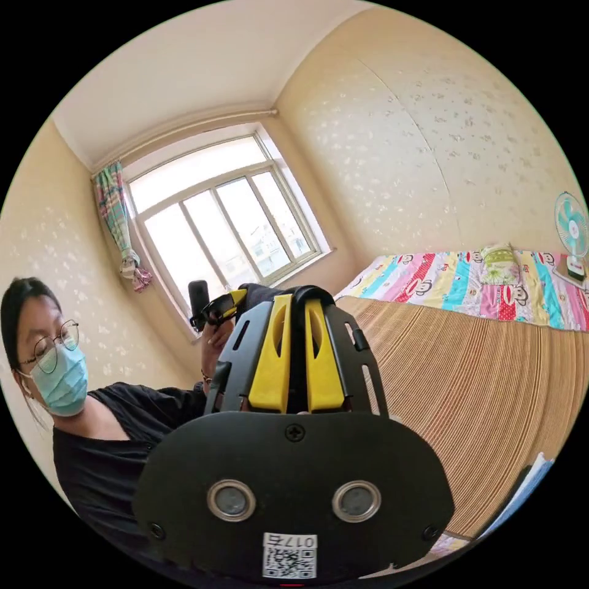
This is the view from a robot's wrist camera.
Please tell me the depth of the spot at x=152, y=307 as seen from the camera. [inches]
It's 48.3 in away.
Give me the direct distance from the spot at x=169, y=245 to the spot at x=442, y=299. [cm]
approx 216.1 cm
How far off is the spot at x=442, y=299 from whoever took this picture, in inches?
It's roughly 28.6 in from the lens.
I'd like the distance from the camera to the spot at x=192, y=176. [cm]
I'd say 132.9 cm.
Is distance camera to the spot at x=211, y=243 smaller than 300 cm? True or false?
True.
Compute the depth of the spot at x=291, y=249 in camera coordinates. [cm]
Maybe 186.4 cm.
